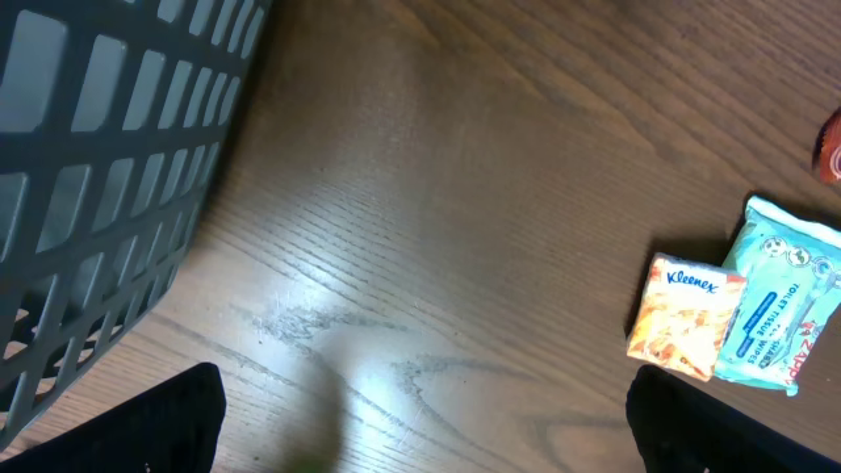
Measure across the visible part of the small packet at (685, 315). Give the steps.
Physical span: about 5.8 cm
Endpoints: (642, 301), (726, 328)
Span in pixels = sqrt((726 - 642)^2 + (328 - 301)^2) = 88 px
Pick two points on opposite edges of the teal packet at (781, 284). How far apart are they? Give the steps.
Physical span: about 12.2 cm
Endpoints: (743, 384), (806, 221)
Span in pixels = sqrt((806 - 743)^2 + (384 - 221)^2) = 175 px
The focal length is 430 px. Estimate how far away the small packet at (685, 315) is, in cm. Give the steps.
Distance = focal length * physical span / span in pixels = 430 * 5.8 / 88 = 28.3 cm
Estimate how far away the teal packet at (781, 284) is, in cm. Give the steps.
Distance = focal length * physical span / span in pixels = 430 * 12.2 / 175 = 30.0 cm
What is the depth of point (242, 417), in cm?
32.4
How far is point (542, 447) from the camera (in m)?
0.34
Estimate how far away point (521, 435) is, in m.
0.34
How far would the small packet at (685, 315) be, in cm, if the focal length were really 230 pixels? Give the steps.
Distance = focal length * physical span / span in pixels = 230 * 5.8 / 88 = 15.2 cm
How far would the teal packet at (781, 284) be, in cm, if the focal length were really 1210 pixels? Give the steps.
Distance = focal length * physical span / span in pixels = 1210 * 12.2 / 175 = 84.4 cm
